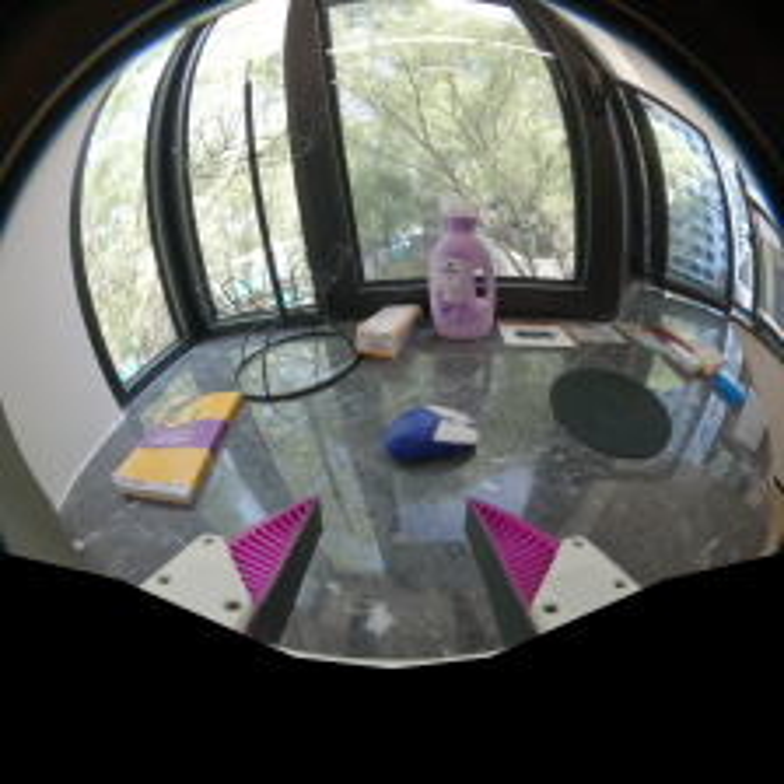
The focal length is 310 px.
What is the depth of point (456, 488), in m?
0.300
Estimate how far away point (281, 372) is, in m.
0.555
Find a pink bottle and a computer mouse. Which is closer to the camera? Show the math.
Pink bottle: pixel (460, 313), depth ≈ 55.8 cm
Computer mouse: pixel (425, 432), depth ≈ 32.4 cm
Comparison: 32.4 < 55.8
Closer to the camera: computer mouse
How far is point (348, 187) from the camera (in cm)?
57.0
